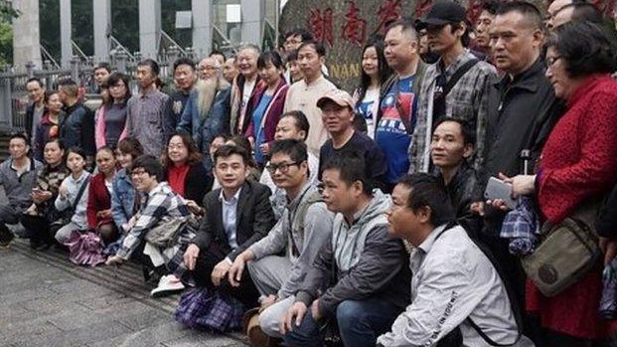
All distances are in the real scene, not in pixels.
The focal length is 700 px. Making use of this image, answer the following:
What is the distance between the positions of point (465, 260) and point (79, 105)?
20.0 feet

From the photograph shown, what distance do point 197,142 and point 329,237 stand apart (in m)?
3.22

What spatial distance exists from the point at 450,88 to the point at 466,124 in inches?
14.6

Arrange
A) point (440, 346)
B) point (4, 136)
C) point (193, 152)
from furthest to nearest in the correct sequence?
1. point (4, 136)
2. point (193, 152)
3. point (440, 346)

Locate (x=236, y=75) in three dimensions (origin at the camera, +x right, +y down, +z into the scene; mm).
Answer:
(-653, -899, 6426)

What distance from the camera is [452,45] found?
3.71m

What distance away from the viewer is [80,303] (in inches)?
206

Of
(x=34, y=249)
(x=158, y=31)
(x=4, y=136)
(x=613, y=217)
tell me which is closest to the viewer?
(x=613, y=217)

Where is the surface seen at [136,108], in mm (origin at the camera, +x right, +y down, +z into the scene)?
(-1689, -635, 6924)

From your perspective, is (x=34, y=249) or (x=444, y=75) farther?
(x=34, y=249)

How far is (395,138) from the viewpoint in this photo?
420 centimetres

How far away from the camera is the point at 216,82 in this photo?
6628mm

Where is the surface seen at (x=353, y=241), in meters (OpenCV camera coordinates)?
(0.22, 0.33, 3.45)

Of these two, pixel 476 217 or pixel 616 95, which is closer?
pixel 616 95

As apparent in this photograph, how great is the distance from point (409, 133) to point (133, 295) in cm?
255

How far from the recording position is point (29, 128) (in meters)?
8.81

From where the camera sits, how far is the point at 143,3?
32.5m

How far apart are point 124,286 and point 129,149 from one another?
4.11 feet

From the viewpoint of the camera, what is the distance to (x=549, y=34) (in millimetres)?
2776

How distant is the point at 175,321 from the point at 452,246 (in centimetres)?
252

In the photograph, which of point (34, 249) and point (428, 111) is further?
point (34, 249)

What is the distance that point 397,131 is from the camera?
13.7 ft

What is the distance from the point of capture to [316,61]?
5065 mm
